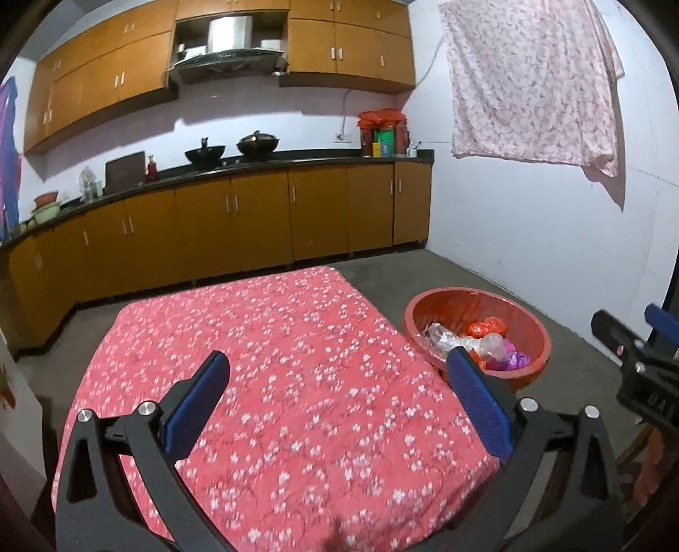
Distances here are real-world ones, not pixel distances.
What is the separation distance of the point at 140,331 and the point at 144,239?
1.364 metres

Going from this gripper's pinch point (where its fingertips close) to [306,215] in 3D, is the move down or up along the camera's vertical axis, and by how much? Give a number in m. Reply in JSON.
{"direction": "up", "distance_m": 0.437}

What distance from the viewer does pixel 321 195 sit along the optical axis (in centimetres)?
167.0

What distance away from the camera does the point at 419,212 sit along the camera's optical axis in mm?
1966

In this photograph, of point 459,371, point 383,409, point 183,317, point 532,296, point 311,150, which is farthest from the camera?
point 311,150

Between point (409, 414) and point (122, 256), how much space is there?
1.887m

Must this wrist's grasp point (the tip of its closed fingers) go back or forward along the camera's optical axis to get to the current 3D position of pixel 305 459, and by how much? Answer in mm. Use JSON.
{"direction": "forward", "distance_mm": 70}

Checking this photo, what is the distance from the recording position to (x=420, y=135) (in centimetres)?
186.4

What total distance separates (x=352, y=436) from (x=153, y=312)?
17.91 inches

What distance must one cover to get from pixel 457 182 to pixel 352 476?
1.857 m

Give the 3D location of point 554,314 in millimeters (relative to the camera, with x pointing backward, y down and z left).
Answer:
(-1069, 211, -1188)

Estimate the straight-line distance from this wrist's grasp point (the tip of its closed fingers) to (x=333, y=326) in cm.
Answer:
27.3

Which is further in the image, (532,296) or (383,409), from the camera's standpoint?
(532,296)

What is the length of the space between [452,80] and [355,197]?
114.4 centimetres

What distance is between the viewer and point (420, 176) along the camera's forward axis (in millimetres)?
1839

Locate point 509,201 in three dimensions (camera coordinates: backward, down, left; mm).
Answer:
(-1249, -438, -996)

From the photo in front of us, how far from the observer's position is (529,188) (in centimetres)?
109.8

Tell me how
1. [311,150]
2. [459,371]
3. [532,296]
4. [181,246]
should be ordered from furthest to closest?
[311,150] > [181,246] > [532,296] > [459,371]

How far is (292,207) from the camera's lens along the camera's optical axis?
1637mm

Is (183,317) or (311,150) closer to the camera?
(183,317)

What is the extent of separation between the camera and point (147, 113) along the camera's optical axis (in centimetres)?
137.6

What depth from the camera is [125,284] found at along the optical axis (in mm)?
1383

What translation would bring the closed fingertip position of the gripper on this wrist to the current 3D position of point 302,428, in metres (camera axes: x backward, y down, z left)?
(-0.101, 0.119, 0.037)

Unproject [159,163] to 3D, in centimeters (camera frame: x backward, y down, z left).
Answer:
(-159.0, -90.0, 144.0)

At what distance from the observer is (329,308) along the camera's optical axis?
451mm

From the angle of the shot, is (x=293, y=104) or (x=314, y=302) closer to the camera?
(x=314, y=302)

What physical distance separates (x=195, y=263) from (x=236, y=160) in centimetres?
77.1
